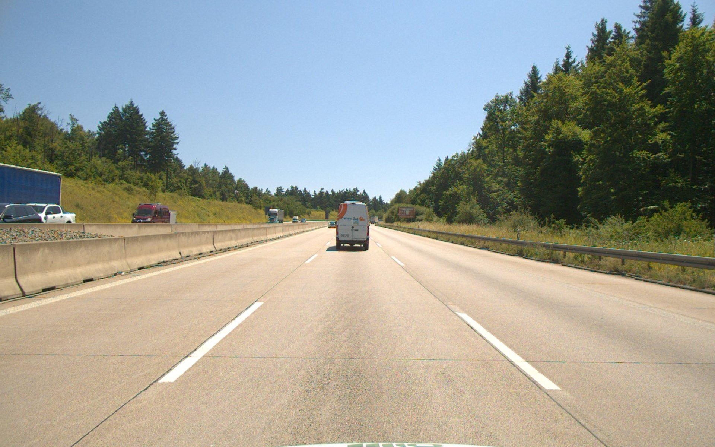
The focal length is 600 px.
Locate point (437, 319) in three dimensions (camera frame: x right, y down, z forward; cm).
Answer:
(121, 156, 984)

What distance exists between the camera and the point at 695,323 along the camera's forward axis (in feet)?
32.7

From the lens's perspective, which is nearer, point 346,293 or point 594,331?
point 594,331

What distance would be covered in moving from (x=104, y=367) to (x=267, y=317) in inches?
150

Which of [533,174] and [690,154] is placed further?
[533,174]

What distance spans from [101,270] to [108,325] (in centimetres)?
795

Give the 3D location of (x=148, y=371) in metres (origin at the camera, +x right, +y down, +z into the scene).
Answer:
(-2.19, 1.47, 6.14)

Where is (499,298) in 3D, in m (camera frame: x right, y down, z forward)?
(2.94, 1.62, 13.04)

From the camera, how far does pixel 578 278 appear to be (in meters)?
18.7

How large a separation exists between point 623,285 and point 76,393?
48.4 ft

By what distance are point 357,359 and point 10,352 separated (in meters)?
3.96

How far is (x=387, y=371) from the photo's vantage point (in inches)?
249

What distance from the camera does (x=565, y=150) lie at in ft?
216

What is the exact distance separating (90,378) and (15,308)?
551cm

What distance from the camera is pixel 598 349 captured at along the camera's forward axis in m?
7.60

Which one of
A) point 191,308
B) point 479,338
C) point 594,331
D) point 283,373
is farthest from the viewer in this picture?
point 191,308

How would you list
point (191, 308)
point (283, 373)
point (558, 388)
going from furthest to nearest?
point (191, 308) → point (283, 373) → point (558, 388)

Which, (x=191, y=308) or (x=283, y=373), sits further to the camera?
(x=191, y=308)

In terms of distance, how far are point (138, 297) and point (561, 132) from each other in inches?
2367

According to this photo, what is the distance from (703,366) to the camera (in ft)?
22.2

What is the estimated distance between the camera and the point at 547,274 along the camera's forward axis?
20.0 m

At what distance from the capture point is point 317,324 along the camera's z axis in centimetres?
922

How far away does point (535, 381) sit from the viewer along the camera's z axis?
5.98 m
